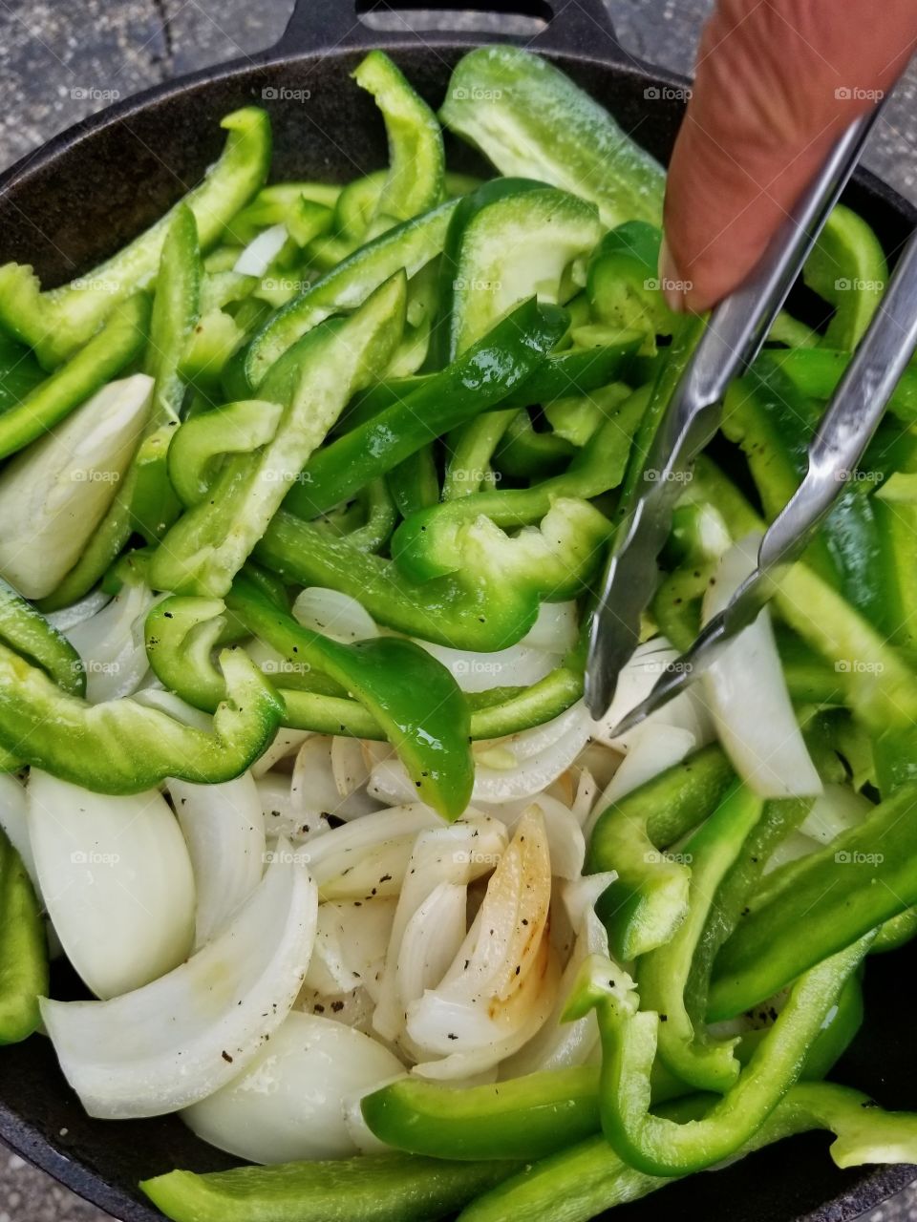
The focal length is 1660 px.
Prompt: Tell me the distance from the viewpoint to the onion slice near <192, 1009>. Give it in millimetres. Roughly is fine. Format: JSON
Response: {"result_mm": 357}

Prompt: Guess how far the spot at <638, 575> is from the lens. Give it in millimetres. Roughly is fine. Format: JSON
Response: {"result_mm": 367}

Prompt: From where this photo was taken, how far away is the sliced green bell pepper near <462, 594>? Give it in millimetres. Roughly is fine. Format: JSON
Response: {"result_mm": 373}

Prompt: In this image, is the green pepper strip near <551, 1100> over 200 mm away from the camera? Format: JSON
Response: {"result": true}

